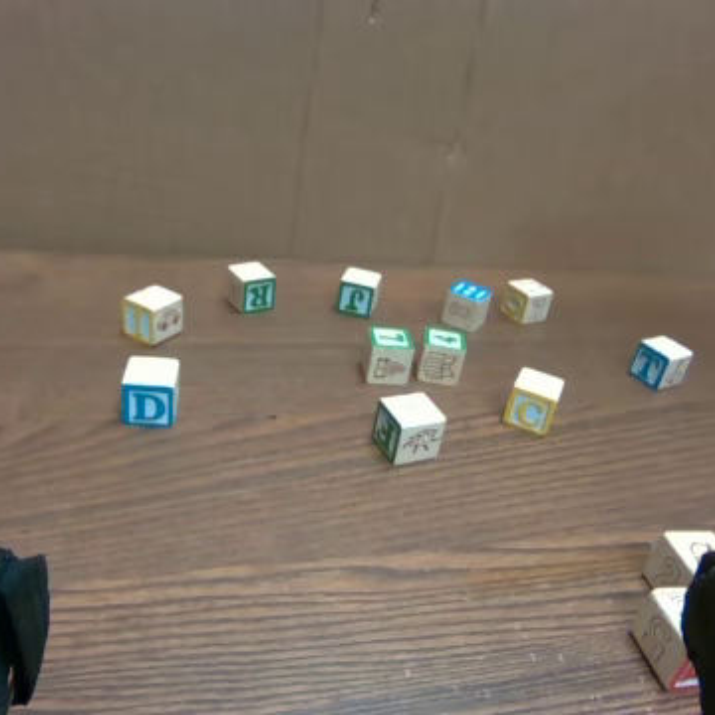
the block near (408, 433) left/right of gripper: Right
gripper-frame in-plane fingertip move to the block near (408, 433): 1.5 inches to the right, then 5.1 inches down
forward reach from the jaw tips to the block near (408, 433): 9.7 inches
